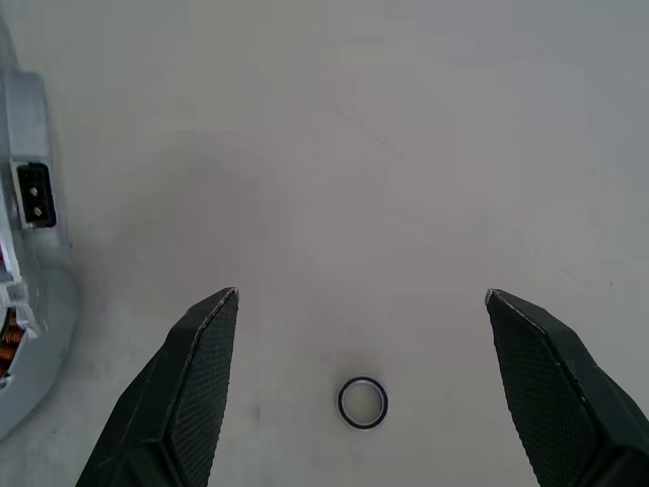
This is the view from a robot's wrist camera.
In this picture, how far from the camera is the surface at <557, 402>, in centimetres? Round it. 7 cm.
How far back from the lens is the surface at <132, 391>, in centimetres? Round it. 7 cm.
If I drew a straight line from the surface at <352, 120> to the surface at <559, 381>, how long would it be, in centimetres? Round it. 20 cm.
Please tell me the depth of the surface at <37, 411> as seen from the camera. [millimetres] 175 mm.
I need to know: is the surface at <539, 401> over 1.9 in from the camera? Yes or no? Yes.
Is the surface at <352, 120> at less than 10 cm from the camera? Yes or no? No.
